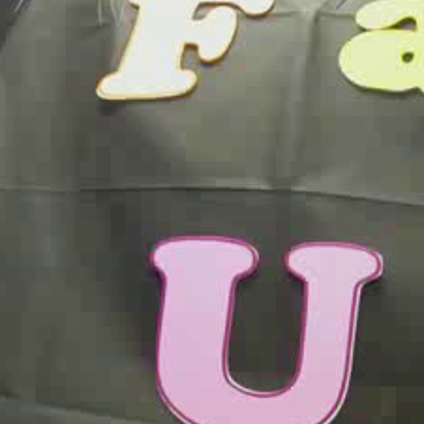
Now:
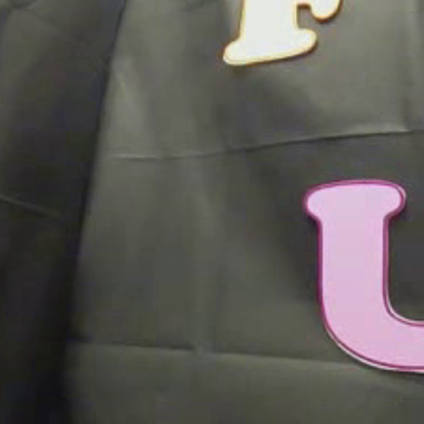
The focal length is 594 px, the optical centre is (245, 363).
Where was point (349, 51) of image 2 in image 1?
[228, 98]
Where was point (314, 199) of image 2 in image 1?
[163, 252]
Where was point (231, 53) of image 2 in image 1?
[106, 87]
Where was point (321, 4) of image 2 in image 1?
[210, 46]
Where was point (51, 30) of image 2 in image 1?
out of view
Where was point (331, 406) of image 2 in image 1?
out of view
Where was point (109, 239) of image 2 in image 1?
out of view
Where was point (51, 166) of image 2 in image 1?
out of view
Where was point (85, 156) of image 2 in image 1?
out of view
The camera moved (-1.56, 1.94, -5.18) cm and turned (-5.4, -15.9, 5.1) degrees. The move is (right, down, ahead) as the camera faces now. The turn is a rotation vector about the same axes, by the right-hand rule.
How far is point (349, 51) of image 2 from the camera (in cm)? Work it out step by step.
In image 1: (228, 98)
Lens distortion: too large to triangulate
Depth ≈ 84.2 cm
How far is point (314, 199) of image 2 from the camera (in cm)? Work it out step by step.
In image 1: (163, 252)
Lens distortion: too large to triangulate
Depth ≈ 85.6 cm
